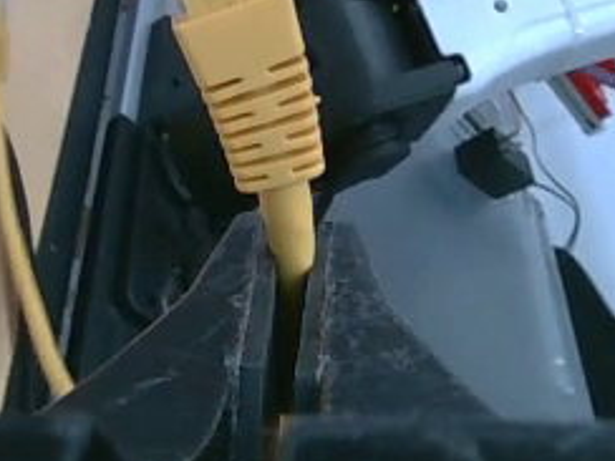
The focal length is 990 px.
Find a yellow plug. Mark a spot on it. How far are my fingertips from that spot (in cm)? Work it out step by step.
Where the fingertips would meet: pixel (301, 235), depth ≈ 14.9 cm
Yellow plug: pixel (235, 18), depth ≈ 10.8 cm
Ahead = object depth - fingertip depth = 10.8 - 14.9 = -4.1 cm
Right of the fingertips ≈ -0.6 cm
Down from the fingertips ≈ -2.8 cm
Distance = √(ahead² + right² + down²) = √((-4.1)² + (-0.6)² + (-2.8)²) = 5.0 cm
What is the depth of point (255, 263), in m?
0.118
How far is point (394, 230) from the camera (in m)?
0.707
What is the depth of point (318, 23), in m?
0.419
